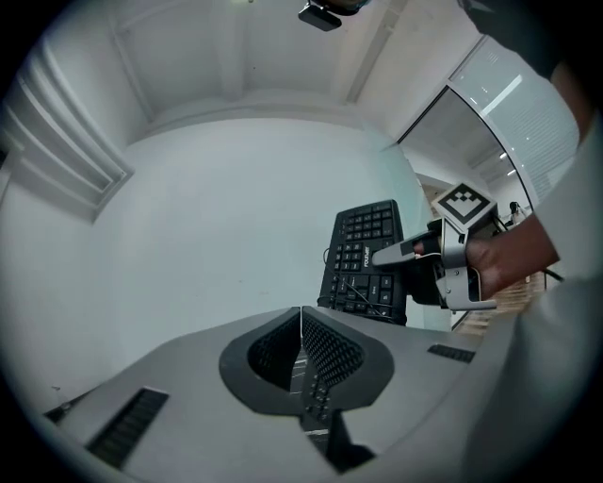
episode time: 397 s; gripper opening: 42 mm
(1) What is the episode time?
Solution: The episode time is 397 s.
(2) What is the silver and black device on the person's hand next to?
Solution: It is next to the black keyboard.
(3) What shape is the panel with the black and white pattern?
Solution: square
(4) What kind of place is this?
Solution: an indoor room with pale walls
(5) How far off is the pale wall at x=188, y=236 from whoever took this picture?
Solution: 29.7 in.
